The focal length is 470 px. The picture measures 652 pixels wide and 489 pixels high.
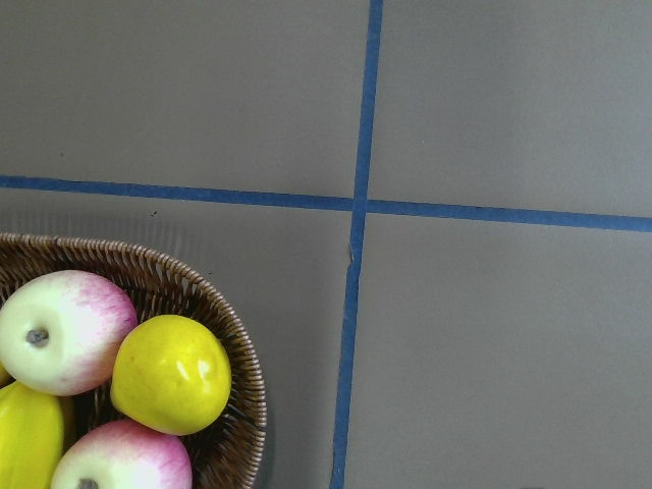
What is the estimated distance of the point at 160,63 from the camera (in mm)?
371

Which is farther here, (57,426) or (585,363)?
(585,363)

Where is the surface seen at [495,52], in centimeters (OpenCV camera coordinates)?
(12.4, -14.0, 34.7)

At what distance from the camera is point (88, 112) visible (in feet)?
1.226

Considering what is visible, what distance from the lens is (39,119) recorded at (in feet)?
1.238

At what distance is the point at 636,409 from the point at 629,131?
0.195m

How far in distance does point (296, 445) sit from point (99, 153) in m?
0.271

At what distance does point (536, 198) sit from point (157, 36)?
1.034 feet

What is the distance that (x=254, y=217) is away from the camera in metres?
0.356

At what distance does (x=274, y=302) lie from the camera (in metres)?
0.351

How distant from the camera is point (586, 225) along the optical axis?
0.334m

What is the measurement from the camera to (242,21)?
36.7cm

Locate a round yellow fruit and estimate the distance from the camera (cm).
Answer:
(168, 371), 27.1 cm

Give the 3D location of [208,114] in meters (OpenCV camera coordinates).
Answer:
(-0.092, -0.099, 0.365)

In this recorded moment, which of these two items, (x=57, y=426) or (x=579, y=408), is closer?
(x=57, y=426)

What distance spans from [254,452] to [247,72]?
10.77 inches

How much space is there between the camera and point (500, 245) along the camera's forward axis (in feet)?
1.112

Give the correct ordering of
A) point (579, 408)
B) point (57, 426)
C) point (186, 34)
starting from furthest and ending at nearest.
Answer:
point (186, 34)
point (579, 408)
point (57, 426)
